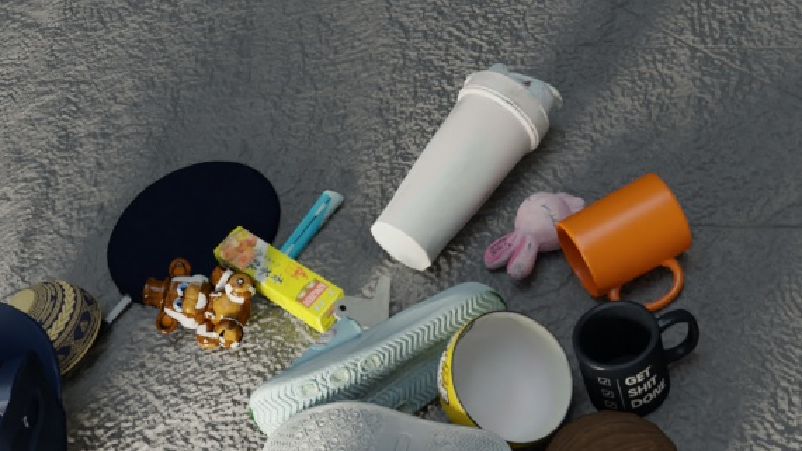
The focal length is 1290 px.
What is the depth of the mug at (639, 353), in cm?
108.3
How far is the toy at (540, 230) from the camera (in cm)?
121.8
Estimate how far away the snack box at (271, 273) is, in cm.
128.0
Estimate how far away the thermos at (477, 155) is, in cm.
126.8
